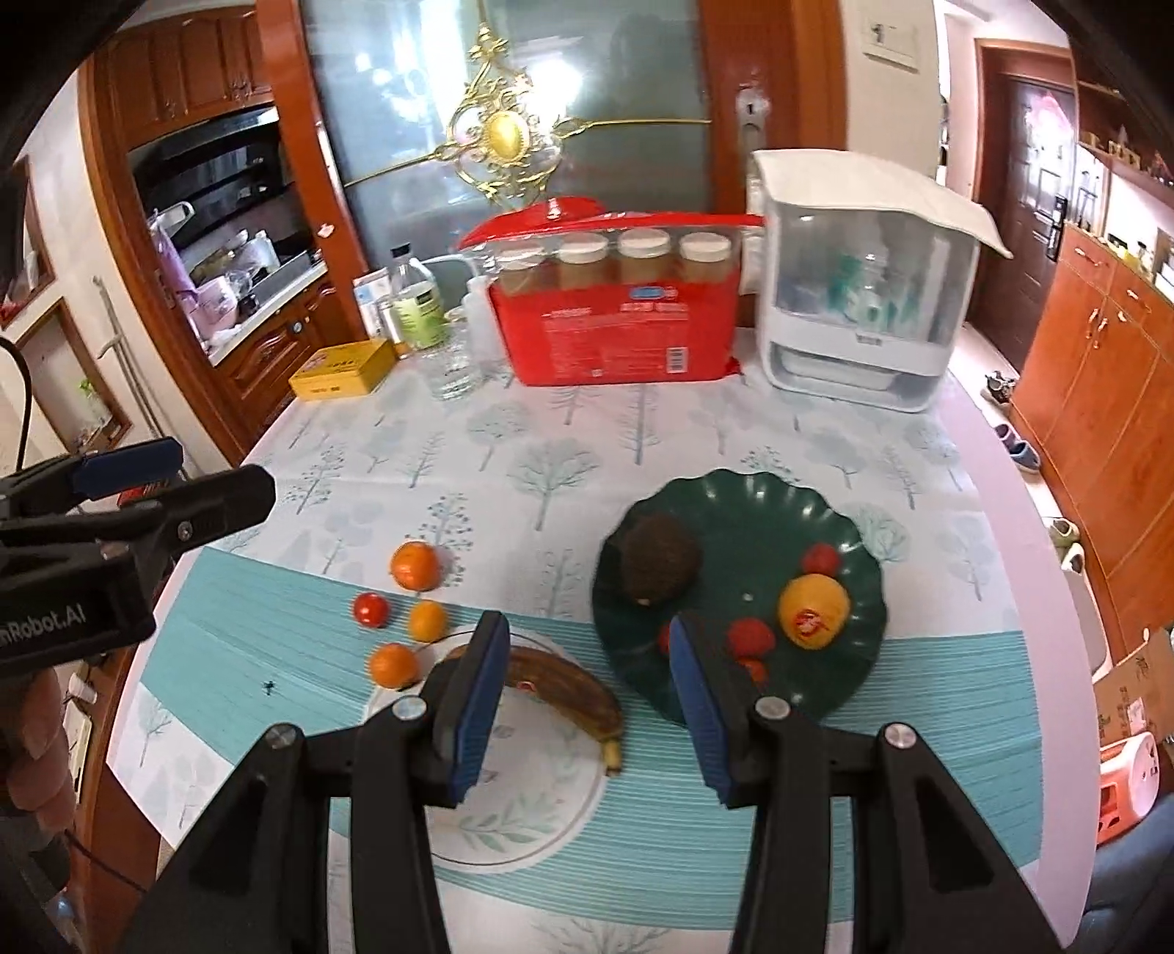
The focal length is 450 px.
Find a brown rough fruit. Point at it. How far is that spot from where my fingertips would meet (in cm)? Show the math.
Where the fingertips would meet: pixel (592, 628), depth ≈ 12.9 cm
Brown rough fruit: pixel (657, 562), depth ≈ 32.5 cm
Forward = object depth − fingertip depth = 32.5 − 12.9 = 19.6 cm
Right of the fingertips ≈ 4.9 cm
Down from the fingertips ≈ 0.6 cm
Distance = √(forward² + right² + down²) = √(19.6² + 4.9² + 0.6²) = 20.2 cm
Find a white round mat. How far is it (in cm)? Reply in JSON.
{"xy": [507, 823], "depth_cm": 25.4}
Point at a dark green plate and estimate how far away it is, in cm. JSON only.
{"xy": [742, 503], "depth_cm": 39.4}
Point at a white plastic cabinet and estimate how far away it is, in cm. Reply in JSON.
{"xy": [866, 294], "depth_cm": 39.3}
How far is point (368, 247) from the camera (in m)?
0.645
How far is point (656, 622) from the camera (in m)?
0.336
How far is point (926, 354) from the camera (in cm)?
39.2
